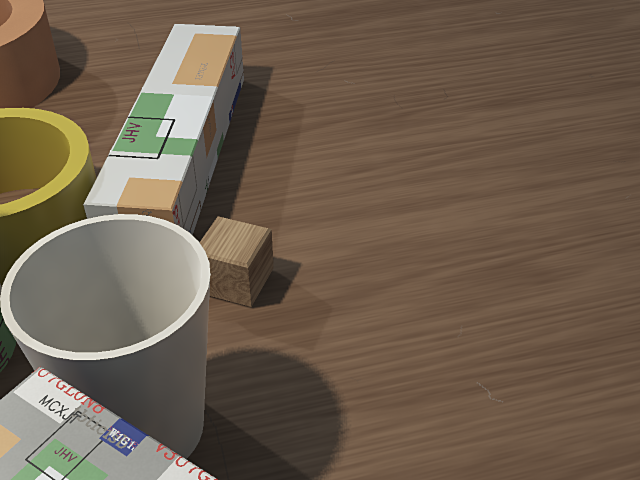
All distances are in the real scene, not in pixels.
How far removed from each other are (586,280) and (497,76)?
0.198m

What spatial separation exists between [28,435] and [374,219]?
24.7 cm

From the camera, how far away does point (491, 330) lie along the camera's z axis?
37.5cm

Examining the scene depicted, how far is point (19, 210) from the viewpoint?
0.365m

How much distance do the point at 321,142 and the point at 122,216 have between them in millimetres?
207

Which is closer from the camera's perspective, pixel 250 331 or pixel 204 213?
pixel 250 331

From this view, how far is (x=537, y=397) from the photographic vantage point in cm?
34.6

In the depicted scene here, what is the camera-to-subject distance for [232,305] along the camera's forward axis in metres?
0.386

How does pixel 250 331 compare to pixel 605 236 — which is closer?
pixel 250 331

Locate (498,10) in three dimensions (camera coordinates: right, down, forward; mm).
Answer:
(138, -178, 620)

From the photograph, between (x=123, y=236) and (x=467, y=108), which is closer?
(x=123, y=236)

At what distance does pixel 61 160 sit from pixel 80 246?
14.6 centimetres

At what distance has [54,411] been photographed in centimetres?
22.9

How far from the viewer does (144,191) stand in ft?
1.273

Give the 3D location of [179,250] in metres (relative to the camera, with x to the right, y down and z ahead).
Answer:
(-0.052, 0.004, 0.299)

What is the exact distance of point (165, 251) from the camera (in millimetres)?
304

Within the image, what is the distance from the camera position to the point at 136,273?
0.315m

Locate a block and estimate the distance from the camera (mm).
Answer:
(238, 259), 369 mm

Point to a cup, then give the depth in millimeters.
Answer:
[115, 308], 323 millimeters
